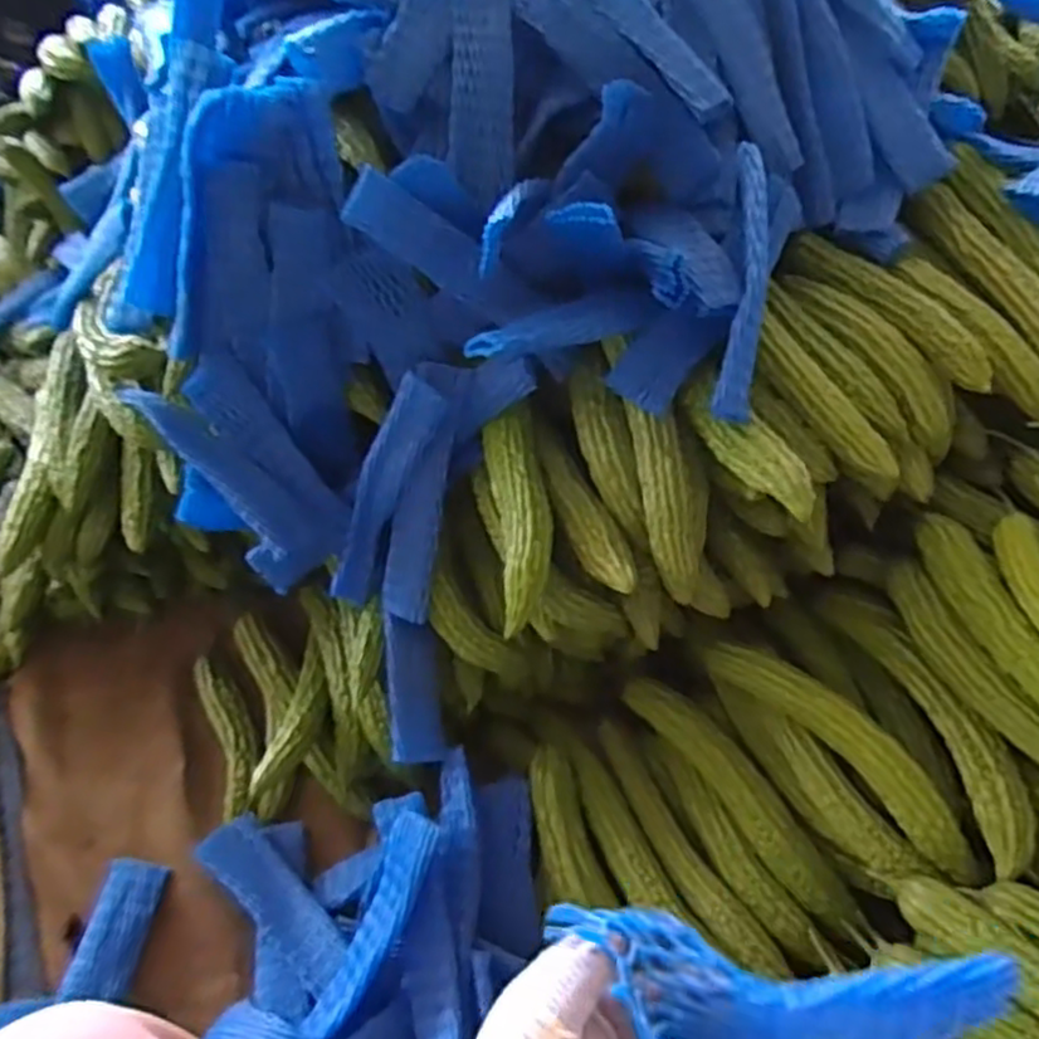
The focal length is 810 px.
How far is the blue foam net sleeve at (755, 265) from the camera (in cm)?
65.0
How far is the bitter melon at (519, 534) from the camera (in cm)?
70.2
